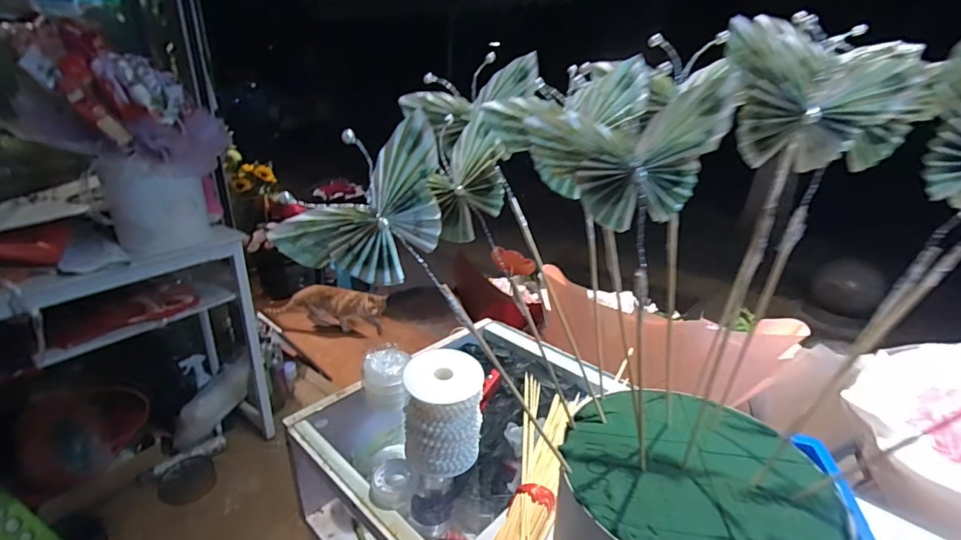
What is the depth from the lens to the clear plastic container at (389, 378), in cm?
65.6
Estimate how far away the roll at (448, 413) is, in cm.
54.4
